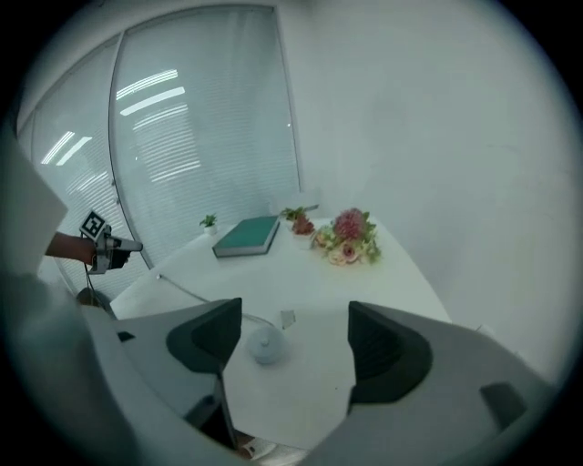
Q1. Quick one: the surface at (337, 157) or the surface at (341, 272), which is farther out from the camera?
A1. In terms of distance to the camera, between the surface at (341, 272) and the surface at (337, 157) the larger belongs to the surface at (337, 157).

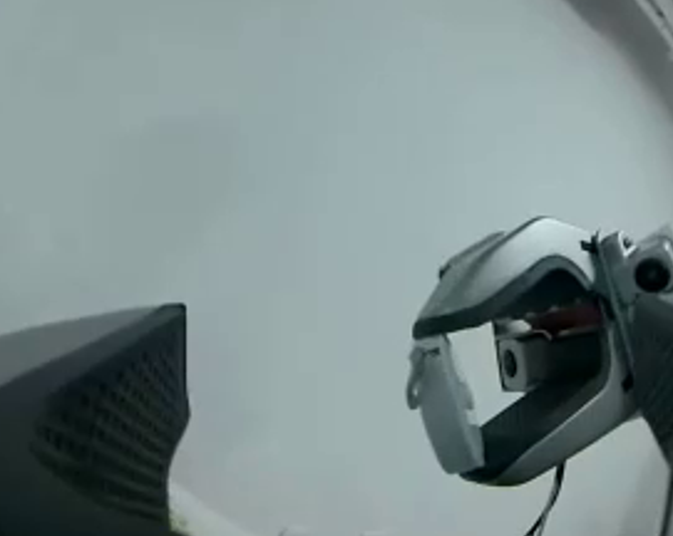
Q2. Quick one: the surface at (160, 214) or the surface at (398, 88), which is farther out from the camera?
A2. In terms of distance to the camera, between the surface at (398, 88) and the surface at (160, 214) the larger belongs to the surface at (398, 88).

